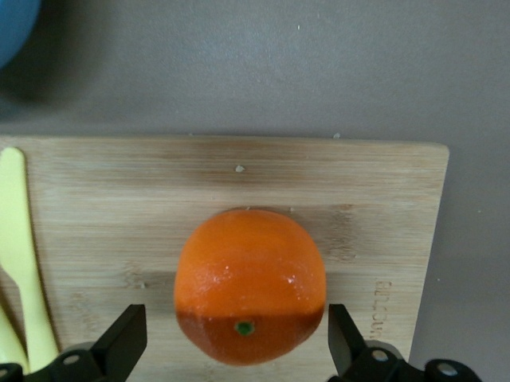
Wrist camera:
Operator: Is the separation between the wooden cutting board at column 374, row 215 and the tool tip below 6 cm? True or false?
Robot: false
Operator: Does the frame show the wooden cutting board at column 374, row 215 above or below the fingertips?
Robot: above
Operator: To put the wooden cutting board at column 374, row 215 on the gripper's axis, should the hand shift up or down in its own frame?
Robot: up
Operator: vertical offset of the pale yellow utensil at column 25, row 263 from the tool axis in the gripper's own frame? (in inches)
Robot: 0.8 up
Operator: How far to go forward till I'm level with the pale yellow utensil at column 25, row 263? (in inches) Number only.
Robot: 0.6
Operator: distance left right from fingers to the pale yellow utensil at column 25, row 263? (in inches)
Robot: 4.9 left
